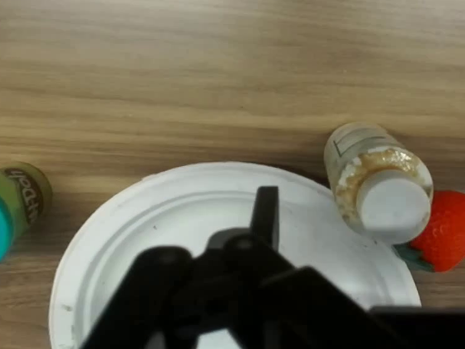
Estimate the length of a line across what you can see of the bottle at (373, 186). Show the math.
Actual size ≈ 3.9 cm
Edges: (344, 221), (405, 148)
Apparent size = √((405 - 344)² + (221 - 148)²) = 95 px
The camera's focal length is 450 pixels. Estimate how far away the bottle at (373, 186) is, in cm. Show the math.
Distance from the camera = focal length × actual size / apparent size = 450 × 3.9 / 95 = 18.5 cm
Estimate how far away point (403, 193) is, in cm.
16.7
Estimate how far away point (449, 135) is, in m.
0.26
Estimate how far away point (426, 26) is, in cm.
24.9
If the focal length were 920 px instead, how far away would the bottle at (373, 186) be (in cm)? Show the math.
Distance from the camera = focal length × actual size / apparent size = 920 × 3.9 / 95 = 37.8 cm
